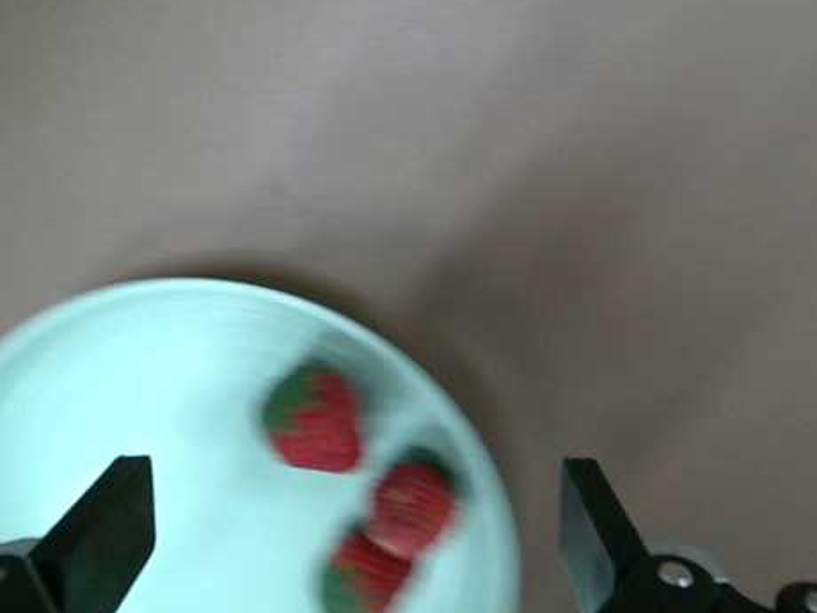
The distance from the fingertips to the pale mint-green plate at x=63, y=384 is 5 inches.
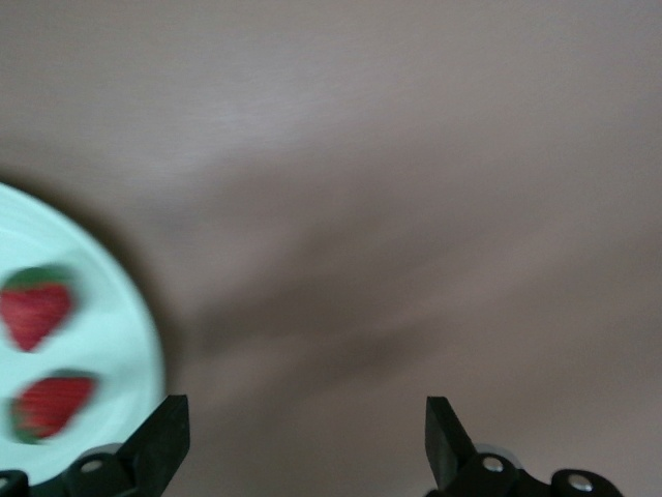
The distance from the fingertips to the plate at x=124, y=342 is 5 inches.
